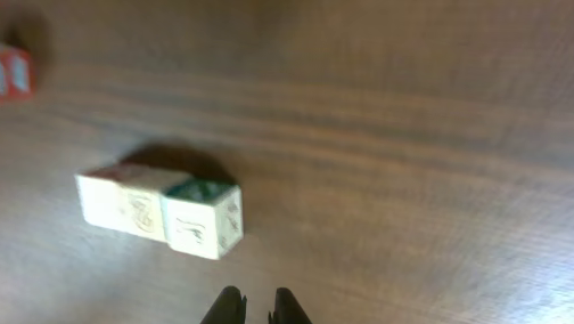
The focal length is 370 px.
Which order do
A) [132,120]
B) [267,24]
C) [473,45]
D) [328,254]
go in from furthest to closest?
1. [132,120]
2. [328,254]
3. [267,24]
4. [473,45]

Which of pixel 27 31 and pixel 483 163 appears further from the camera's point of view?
pixel 27 31

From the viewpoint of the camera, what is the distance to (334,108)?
172mm

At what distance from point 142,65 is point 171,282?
14.1cm

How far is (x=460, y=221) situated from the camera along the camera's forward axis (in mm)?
166

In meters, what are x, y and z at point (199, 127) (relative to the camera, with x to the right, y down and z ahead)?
(-0.048, -0.019, 0.200)

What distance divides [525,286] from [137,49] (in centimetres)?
22.1

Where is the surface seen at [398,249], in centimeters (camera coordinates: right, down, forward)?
(5.2, 4.1, 17.9)

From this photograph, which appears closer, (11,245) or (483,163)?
(483,163)

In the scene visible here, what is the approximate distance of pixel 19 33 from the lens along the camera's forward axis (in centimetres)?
23.0

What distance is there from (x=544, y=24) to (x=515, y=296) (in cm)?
11.0

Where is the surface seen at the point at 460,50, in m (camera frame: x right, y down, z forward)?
(0.066, -0.043, 0.149)

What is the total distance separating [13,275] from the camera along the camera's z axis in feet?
1.047

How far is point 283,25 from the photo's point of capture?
0.557 feet

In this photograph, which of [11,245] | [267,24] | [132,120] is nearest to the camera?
[267,24]

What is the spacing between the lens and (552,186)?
0.494ft

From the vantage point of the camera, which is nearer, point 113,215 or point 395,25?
point 395,25

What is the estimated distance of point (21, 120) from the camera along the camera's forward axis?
9.97 inches

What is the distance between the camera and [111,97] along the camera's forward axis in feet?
0.711

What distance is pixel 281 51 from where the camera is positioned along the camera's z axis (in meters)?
0.173

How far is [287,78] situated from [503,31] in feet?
0.282

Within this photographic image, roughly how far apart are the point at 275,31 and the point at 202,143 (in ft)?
0.234

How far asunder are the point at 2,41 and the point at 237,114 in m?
0.186
